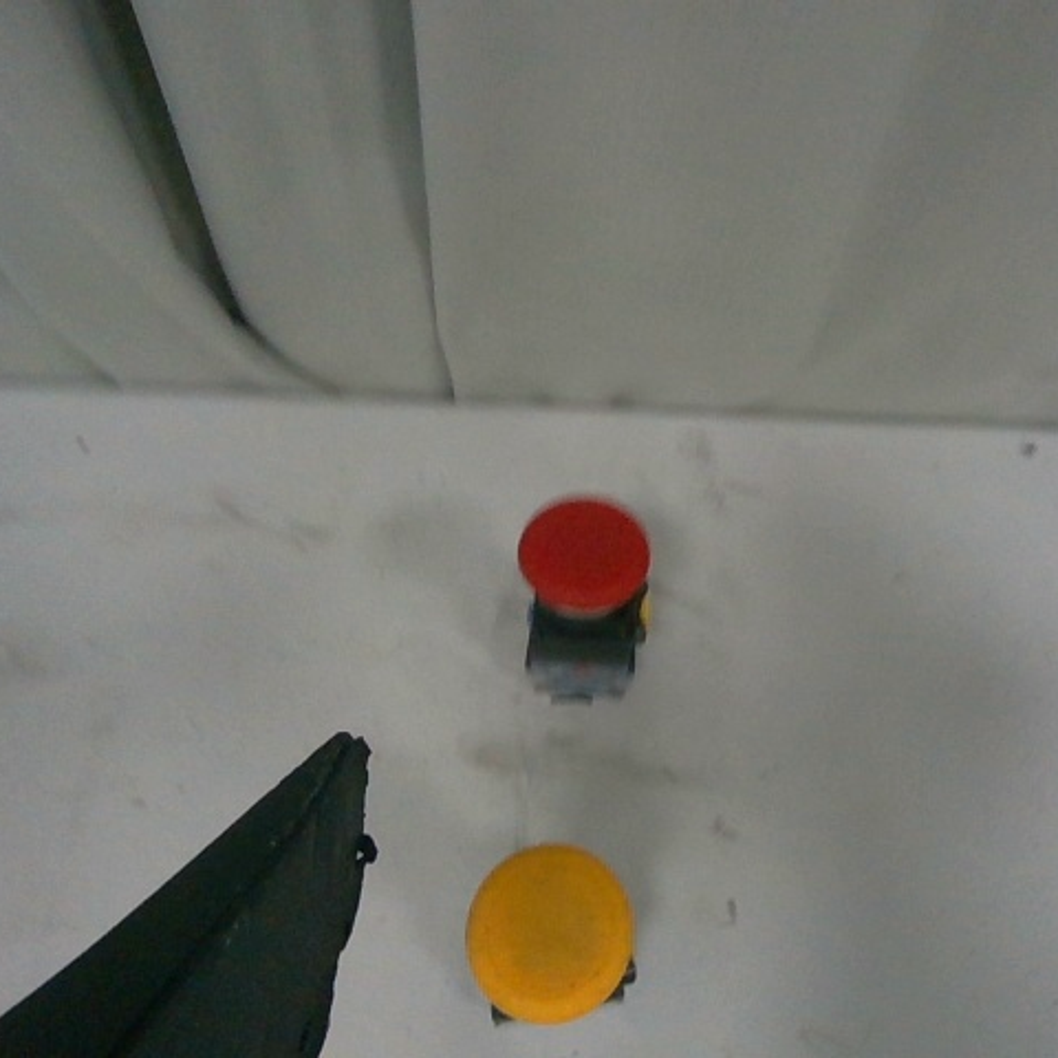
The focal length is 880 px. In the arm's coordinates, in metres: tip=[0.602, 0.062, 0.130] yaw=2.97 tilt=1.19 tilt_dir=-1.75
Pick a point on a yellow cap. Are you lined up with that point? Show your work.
Yellow cap: pixel (547, 920)
Where the gripper would land if it went straight down: (634, 970)
Gap right in the picture ≈ -0.020 m
Gap up in the picture ≈ 0.010 m
Picture right, in the arm's axes = (cos(yaw), sin(yaw)) = (cos(2.97), sin(2.97)) = (-0.985, 0.171)
Picture up, in the arm's axes = (-sin(yaw), cos(yaw)) = (-0.171, -0.985)
Move = gap right × picture right + gap up × picture up = -0.020 × (-0.985, 0.171) + 0.010 × (-0.171, -0.985) = (0.018, -0.013) m
Target = tip + move = (0.602, 0.062) + (0.018, -0.013) = (0.620, 0.049) m
Distance to move = √(0.018² + (-0.013)²) = 0.022 m
Lined up (within 0.02 m)? 0.022 ≥ 0.02, so no
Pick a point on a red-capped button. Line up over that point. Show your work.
Red-capped button: pixel (583, 552)
Where the gripper would land if it went straight down: (634, 970)
Gap right in the picture ≈ -0.016 m
Gap up in the picture ≈ 0.108 m
Picture right, in the arm's axes = (cos(yaw), sin(yaw)) = (cos(2.97), sin(2.97)) = (-0.985, 0.171)
Picture up, in the arm's axes = (-sin(yaw), cos(yaw)) = (-0.171, -0.985)
Move = gap right × picture right + gap up × picture up = -0.016 × (-0.985, 0.171) + 0.108 × (-0.171, -0.985) = (-0.003, -0.109) m
Target = tip + move = (0.602, 0.062) + (-0.003, -0.109) = (0.599, -0.047) m
Distance to move = √((-0.003)² + (-0.109)²) = 0.109 m
Already lined up (within 0.02 m)? 0.109 ≥ 0.02, so no
